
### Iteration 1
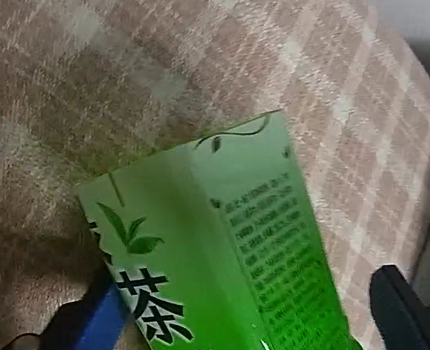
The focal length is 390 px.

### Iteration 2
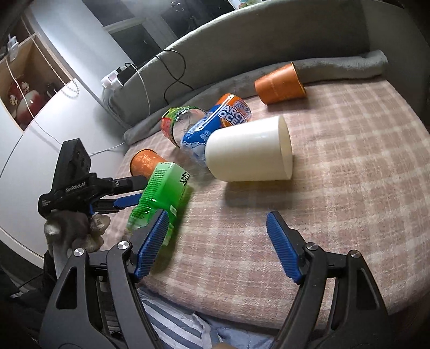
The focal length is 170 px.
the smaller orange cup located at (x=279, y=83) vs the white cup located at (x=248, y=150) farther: the smaller orange cup
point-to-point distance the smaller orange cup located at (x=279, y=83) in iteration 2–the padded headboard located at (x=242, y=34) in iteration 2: 15.6 centimeters
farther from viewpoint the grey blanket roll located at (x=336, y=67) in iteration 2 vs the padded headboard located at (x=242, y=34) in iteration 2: the padded headboard
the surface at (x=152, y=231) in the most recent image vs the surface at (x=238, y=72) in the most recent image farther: the surface at (x=238, y=72) in the most recent image
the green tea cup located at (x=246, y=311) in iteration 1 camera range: 8.2 centimeters
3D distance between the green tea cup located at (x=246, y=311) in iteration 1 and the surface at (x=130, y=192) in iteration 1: 3.6 centimeters
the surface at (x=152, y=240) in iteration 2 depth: 8.5 centimeters
